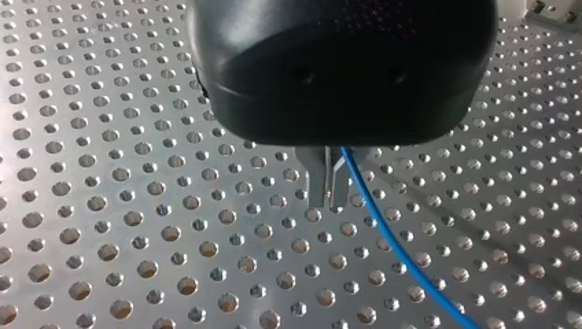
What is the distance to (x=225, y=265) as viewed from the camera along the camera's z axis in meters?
0.197

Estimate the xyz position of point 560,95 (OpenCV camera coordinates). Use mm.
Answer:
(201, -63, 317)

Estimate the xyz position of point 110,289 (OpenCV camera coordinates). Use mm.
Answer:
(-81, 49, 182)

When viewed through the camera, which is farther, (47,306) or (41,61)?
(41,61)

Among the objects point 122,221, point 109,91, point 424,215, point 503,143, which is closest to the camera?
point 122,221

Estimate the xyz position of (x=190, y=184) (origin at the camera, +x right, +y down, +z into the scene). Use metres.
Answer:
(-0.056, 0.004, 0.221)

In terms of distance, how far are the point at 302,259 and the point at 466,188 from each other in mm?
114

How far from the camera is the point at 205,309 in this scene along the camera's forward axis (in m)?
0.183

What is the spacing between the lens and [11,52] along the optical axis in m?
0.262

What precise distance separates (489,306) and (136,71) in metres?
0.242

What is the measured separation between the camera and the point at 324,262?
0.205 m

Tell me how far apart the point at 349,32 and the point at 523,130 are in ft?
0.857

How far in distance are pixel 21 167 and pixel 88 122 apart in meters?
0.042

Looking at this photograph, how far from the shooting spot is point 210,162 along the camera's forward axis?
23.1cm

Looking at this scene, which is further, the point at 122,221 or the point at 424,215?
the point at 424,215

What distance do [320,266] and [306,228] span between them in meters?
0.022

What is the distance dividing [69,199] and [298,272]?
0.118 m

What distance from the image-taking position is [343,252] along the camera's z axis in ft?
0.689

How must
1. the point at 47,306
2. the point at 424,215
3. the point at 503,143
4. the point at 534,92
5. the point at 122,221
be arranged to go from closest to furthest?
the point at 47,306, the point at 122,221, the point at 424,215, the point at 503,143, the point at 534,92

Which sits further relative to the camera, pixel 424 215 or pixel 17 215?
pixel 424 215

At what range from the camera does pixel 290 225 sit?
218mm

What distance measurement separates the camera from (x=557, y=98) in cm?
31.5

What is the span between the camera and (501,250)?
8.88 inches
